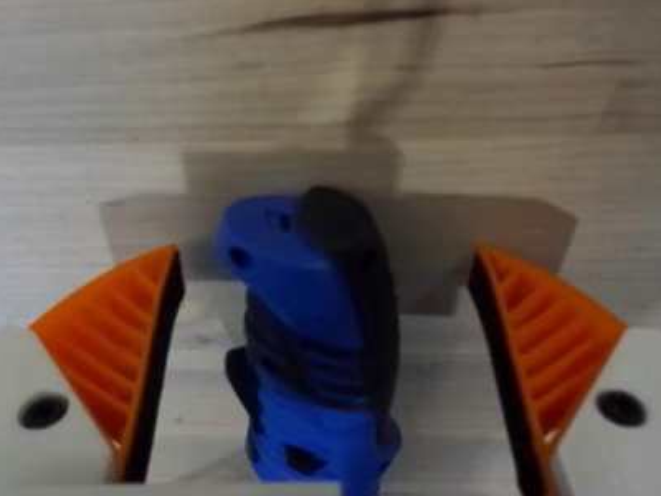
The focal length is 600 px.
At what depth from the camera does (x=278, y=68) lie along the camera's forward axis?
15.3 centimetres

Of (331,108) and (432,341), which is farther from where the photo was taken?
(432,341)

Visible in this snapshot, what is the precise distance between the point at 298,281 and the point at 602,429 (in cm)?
7.6

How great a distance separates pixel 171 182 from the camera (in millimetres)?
176

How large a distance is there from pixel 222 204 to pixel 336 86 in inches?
1.99

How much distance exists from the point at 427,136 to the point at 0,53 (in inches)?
4.44

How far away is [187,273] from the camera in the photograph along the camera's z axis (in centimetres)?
19.9

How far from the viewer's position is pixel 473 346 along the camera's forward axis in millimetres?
214

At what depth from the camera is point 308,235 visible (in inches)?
6.09

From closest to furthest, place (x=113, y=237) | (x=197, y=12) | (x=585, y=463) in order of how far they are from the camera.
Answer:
(x=585, y=463) < (x=197, y=12) < (x=113, y=237)

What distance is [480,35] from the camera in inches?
5.75

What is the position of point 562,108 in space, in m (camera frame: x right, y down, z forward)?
(0.059, -0.036, 0.157)

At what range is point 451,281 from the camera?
0.196 metres

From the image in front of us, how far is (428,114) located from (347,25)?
0.103 feet

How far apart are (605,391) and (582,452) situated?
0.017 meters

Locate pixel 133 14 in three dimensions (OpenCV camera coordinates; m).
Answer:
(-0.048, -0.057, 0.146)

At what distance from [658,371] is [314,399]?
93 mm

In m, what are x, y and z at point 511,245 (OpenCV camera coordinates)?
(0.055, -0.001, 0.185)

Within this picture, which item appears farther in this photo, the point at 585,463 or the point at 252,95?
the point at 252,95

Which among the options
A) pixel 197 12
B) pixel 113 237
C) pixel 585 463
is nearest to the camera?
pixel 585 463

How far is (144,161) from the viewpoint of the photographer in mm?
172

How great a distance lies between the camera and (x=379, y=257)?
0.536ft
